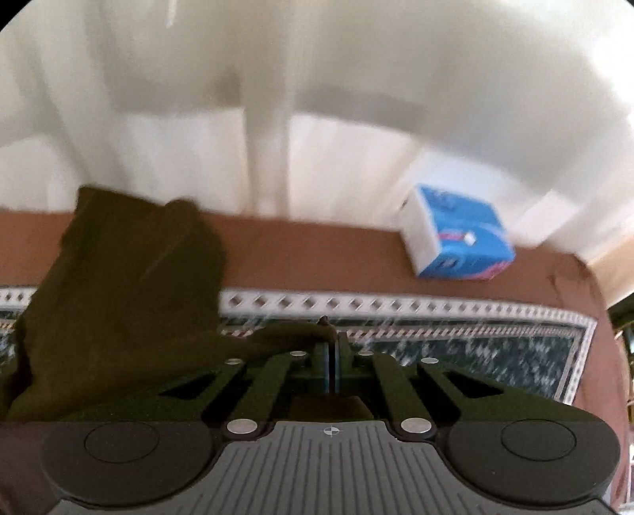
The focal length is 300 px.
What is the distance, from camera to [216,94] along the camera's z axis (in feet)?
0.609

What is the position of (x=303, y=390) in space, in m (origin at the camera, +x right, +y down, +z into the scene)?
(-0.008, 0.039, 0.085)

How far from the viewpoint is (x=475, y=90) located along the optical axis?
202 mm

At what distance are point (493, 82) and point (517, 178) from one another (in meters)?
0.152

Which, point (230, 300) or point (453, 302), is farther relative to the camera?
point (453, 302)

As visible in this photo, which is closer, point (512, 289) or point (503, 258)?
point (503, 258)

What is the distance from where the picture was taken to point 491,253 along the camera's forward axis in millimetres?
295

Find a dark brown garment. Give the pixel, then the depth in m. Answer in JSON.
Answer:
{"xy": [119, 285], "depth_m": 0.204}

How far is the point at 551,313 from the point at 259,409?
0.468 metres

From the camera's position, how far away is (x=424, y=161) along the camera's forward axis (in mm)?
283

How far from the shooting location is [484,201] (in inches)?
13.43

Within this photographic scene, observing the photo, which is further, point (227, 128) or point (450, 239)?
point (450, 239)

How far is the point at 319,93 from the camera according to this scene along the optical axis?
8.05 inches

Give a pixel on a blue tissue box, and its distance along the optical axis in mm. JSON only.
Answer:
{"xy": [460, 242], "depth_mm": 284}

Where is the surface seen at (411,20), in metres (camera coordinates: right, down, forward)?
(0.057, -0.169, 0.147)

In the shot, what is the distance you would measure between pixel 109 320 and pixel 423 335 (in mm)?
288

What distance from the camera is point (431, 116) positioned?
23.1cm

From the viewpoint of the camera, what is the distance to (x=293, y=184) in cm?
29.1

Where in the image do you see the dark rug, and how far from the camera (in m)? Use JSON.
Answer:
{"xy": [476, 353], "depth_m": 0.283}

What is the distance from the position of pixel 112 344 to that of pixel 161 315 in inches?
1.96
